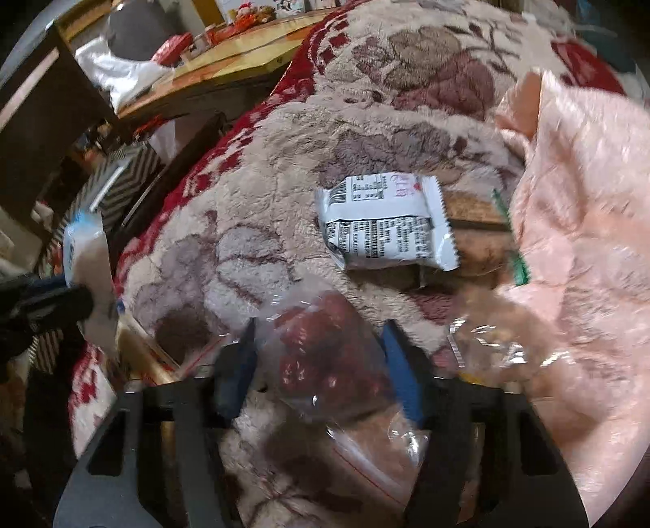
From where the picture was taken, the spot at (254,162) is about 20.1 cm away.
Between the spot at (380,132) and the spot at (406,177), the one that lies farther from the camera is the spot at (380,132).
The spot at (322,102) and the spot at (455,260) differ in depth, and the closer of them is the spot at (455,260).
